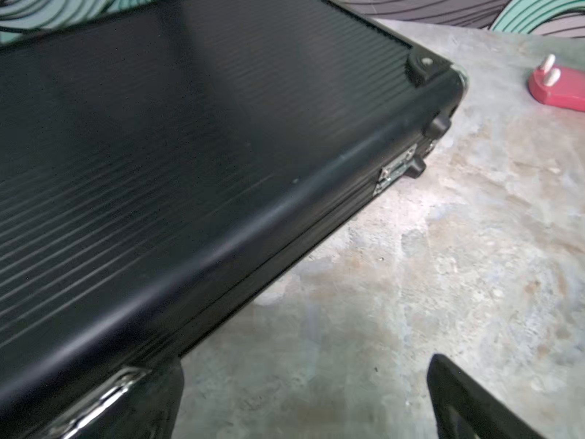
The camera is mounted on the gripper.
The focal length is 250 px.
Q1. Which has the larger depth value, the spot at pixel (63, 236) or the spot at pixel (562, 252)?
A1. the spot at pixel (562, 252)

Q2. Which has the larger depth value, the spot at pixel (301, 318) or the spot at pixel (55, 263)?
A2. the spot at pixel (301, 318)

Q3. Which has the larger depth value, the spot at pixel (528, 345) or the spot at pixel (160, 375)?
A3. the spot at pixel (528, 345)

